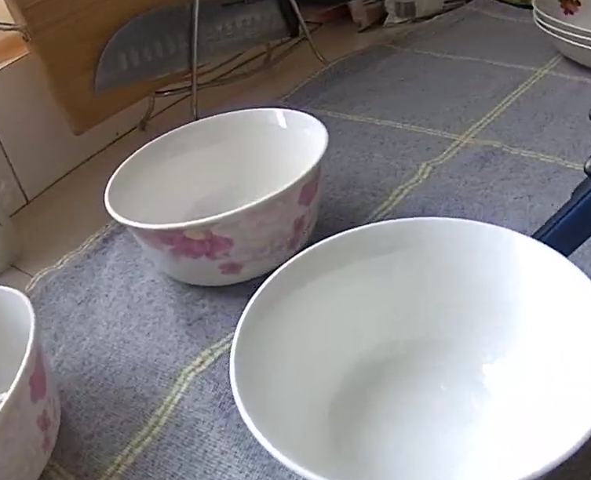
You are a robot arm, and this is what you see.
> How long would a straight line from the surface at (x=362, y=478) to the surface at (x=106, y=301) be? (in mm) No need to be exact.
184
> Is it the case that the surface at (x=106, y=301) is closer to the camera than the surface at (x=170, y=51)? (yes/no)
yes
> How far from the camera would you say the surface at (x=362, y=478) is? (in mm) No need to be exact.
162
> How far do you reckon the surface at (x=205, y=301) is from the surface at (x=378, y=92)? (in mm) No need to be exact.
252
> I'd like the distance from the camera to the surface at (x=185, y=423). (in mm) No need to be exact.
220
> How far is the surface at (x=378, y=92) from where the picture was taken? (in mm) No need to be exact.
454
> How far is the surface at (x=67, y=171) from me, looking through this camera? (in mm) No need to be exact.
462
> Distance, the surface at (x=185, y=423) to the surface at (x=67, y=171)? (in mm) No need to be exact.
312
